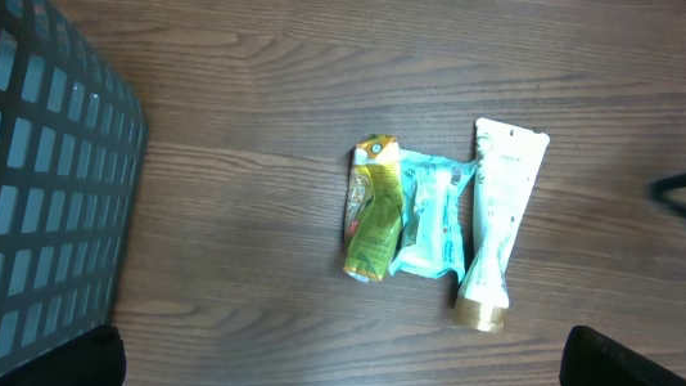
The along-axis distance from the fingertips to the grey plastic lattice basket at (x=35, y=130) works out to 6.0 inches.
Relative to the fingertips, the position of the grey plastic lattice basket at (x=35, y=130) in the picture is higher.
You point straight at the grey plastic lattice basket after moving 6.6 inches to the left and 0.3 inches up.
